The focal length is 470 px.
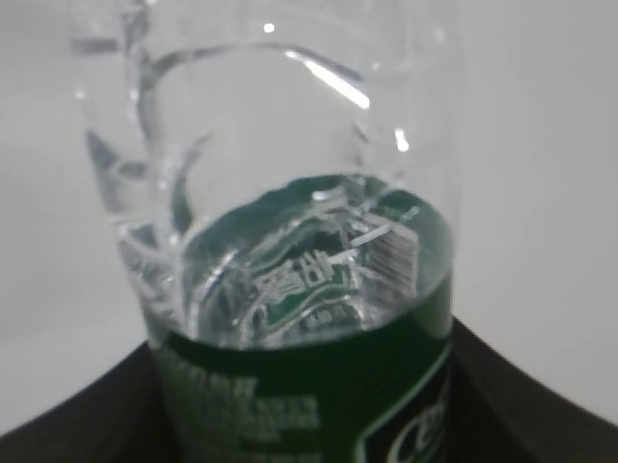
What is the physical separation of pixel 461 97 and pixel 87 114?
0.835 feet

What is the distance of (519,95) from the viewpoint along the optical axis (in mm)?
352

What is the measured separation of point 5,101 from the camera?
25.6cm

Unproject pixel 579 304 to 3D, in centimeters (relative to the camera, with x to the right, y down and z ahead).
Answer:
(19.4, 6.5, 34.4)

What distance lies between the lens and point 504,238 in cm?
35.5

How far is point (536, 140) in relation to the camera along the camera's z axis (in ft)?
1.148

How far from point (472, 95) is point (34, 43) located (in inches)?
11.40

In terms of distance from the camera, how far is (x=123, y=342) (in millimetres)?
339

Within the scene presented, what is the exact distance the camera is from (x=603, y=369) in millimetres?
340

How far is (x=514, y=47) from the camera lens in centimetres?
35.3

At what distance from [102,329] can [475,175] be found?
0.942 ft

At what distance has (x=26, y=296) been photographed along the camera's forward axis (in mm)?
273

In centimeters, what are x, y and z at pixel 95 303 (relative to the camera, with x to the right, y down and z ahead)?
(-14.3, 5.9, 31.6)

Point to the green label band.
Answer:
[309,406]

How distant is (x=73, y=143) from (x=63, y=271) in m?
0.079
